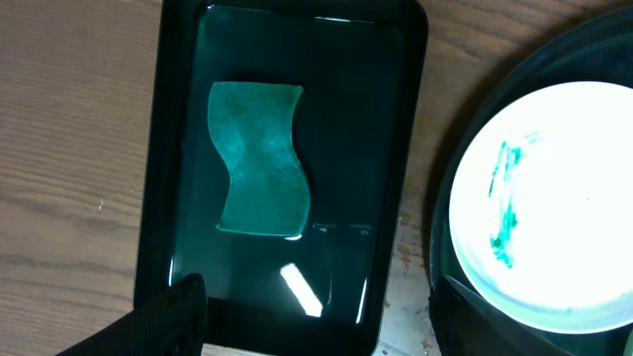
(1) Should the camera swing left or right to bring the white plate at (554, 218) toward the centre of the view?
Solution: Right.
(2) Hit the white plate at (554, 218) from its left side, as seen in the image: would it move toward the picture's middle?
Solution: No.
